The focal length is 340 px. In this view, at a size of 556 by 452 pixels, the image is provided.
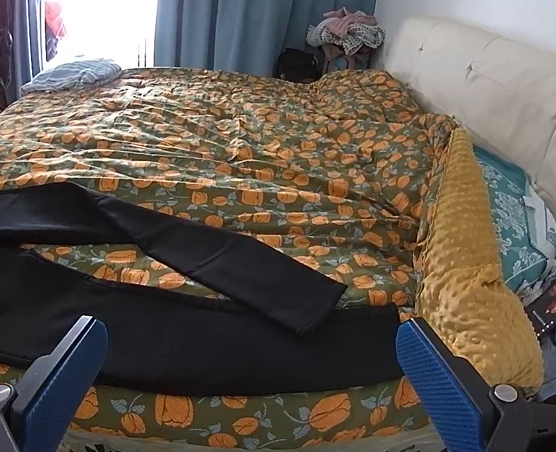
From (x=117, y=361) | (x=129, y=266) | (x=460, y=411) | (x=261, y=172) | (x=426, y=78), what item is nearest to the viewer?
(x=460, y=411)

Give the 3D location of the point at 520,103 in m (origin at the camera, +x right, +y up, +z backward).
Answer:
(0.696, 0.336, -0.743)

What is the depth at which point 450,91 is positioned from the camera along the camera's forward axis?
105.4cm

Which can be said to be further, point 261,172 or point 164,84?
point 164,84

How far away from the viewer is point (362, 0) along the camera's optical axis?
7.365ft

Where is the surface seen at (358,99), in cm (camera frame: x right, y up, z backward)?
(32.4, 49.4, -126.1)

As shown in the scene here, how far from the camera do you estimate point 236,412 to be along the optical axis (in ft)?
1.174

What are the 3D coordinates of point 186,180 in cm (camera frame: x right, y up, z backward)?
(-21.2, 10.6, -76.8)

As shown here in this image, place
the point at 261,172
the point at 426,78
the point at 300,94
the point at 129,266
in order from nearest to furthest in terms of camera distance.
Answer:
1. the point at 129,266
2. the point at 261,172
3. the point at 426,78
4. the point at 300,94

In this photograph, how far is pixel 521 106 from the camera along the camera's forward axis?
2.429ft

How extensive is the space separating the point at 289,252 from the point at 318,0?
243.8 cm

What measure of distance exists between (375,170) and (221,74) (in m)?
1.112

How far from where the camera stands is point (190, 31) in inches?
87.62

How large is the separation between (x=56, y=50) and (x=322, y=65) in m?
2.637

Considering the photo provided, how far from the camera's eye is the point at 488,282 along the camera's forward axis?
0.439 metres

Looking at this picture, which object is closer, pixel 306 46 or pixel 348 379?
pixel 348 379

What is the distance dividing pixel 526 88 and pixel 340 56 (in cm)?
176.5

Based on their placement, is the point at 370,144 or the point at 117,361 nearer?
the point at 117,361

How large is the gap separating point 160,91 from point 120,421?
132.5cm

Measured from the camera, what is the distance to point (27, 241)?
0.492 meters

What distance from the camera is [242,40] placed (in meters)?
2.212

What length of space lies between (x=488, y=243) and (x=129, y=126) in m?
1.021

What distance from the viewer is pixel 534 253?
1.923 ft
